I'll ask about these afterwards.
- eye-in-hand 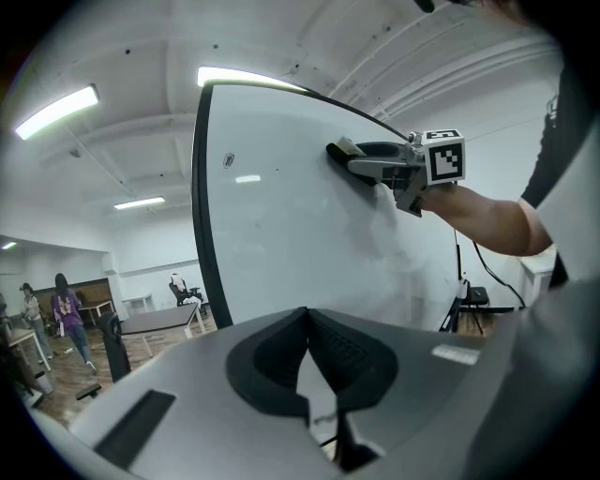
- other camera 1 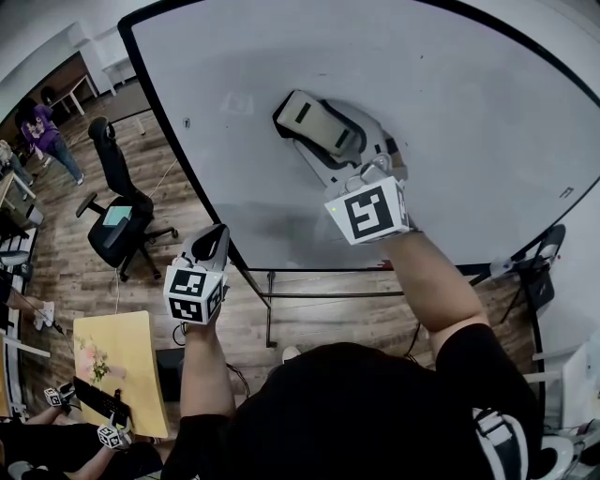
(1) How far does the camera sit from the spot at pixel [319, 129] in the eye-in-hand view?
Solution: 24.9 cm
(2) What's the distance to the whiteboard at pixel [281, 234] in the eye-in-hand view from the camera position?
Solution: 19.4 cm
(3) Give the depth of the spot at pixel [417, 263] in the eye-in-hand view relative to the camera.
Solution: 34.0 cm
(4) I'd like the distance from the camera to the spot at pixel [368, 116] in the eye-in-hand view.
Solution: 34.3 cm
